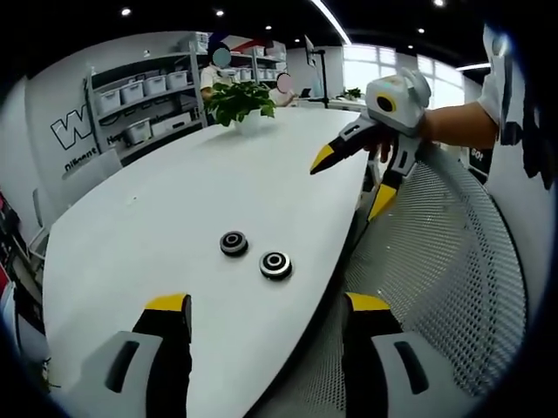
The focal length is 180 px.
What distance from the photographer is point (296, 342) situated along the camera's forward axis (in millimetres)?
169

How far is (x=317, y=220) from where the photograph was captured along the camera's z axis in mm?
325

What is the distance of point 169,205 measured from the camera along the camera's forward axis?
41.4 centimetres

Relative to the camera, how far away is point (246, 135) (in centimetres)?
85.5

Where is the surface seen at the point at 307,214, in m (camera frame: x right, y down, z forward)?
(0.060, 0.005, 0.340)

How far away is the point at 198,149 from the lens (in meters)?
0.778

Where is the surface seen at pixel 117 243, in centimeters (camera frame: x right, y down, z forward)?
(-37.5, 7.5, 31.5)

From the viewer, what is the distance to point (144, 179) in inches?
23.30

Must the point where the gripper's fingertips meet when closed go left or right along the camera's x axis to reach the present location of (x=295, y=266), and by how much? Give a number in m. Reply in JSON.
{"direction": "right", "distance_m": 0.025}

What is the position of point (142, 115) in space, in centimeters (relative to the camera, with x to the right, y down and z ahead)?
(-189.1, -138.3, 186.0)

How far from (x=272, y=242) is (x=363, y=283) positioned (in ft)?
0.504

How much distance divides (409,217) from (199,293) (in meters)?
0.307

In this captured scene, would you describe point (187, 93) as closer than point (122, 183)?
No

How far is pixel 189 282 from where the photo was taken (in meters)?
0.240

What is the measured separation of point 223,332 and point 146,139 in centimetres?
248.2

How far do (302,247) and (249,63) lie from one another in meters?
3.881

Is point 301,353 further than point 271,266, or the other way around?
point 271,266

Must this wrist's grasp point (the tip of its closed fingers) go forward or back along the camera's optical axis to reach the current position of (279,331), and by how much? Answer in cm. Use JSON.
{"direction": "forward", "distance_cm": 6.6}

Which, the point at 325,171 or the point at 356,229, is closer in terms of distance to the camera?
the point at 356,229

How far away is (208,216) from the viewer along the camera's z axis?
363 millimetres

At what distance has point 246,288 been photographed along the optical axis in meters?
0.231

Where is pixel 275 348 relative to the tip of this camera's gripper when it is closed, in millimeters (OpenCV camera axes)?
(-2, 94, 49)

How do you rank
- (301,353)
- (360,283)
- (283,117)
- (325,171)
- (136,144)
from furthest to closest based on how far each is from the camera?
(136,144)
(283,117)
(325,171)
(360,283)
(301,353)

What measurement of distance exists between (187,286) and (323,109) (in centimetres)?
180.1

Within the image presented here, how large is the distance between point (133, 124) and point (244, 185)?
2184mm

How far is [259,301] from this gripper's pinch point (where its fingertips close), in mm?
116

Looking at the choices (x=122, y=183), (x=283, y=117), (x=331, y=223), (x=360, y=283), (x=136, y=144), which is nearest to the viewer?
(x=360, y=283)
